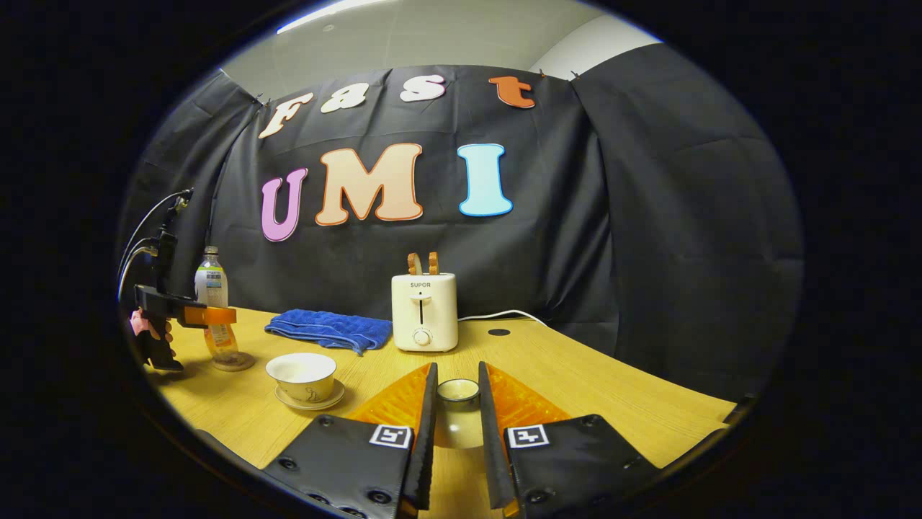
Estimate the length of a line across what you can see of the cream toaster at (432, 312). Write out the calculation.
True span ≈ 12.9 cm
Opposite edges: (392, 313), (456, 312)
Span in the image = √((456 − 392)² + (313 − 312)²) = 64 px
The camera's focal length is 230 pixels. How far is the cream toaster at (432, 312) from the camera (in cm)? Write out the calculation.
Distance = focal length × true span ÷ span in the image = 230 × 12.9 ÷ 64 = 46.4 cm
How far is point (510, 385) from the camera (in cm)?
10.6
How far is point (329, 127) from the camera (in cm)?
70.3
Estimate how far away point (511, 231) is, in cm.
70.9
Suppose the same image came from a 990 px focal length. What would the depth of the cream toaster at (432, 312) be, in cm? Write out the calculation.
Distance = focal length × true span ÷ span in the image = 990 × 12.9 ÷ 64 = 199.5 cm
